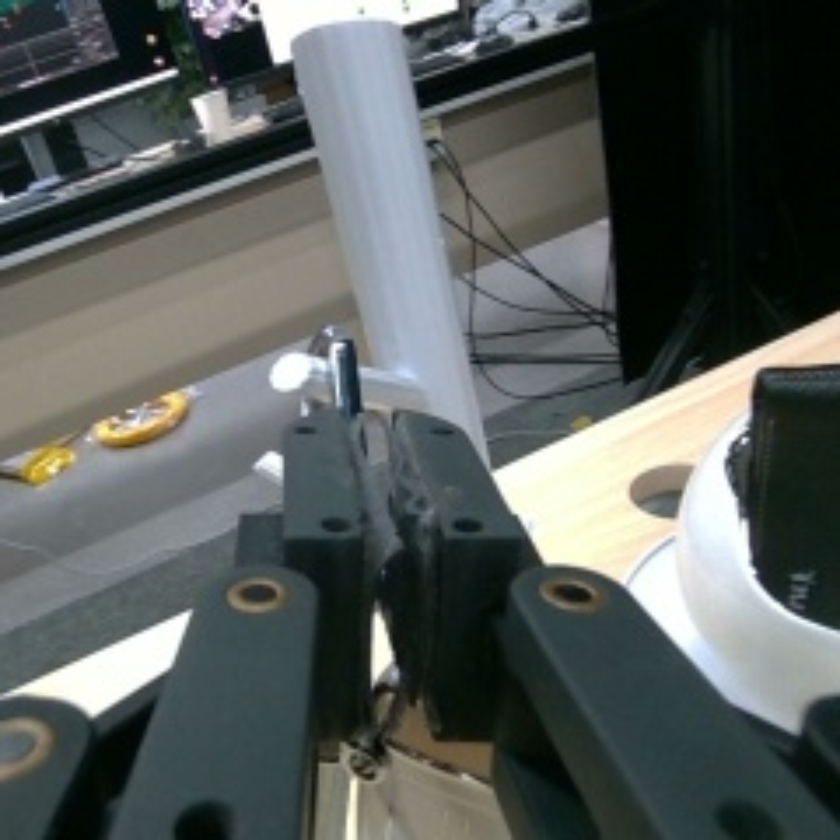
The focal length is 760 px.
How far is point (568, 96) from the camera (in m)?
1.428
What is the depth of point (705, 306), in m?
1.292
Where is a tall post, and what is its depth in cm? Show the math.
Position in the image: (379, 211)
Endpoints: (343, 255), (442, 233)
Span in pixels = sqrt((442 - 343)**2 + (255 - 233)**2) = 101 px
Real span ~ 2.1 cm
Depth = focal length * real span / span in pixels = 760 * 2.1 / 101 = 15.8 cm
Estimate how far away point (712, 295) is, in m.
1.271
